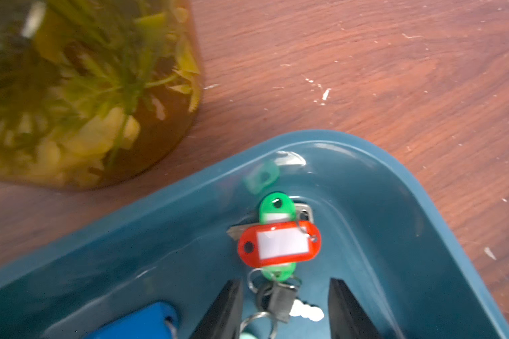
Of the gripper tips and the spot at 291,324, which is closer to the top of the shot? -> The gripper tips are closer to the top edge than the spot at 291,324.
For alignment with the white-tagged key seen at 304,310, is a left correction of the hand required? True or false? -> false
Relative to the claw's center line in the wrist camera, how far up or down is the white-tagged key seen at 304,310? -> Measured in the wrist cam image, the white-tagged key seen at 304,310's vertical distance from the end effector's aim line is 4.6 cm down.
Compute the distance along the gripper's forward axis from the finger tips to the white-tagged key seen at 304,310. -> Depth-wise, along the approach, the white-tagged key seen at 304,310 lies in front of the fingers by 1.5 cm.
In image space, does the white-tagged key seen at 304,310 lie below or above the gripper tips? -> The white-tagged key seen at 304,310 appears below the gripper tips in the picture.
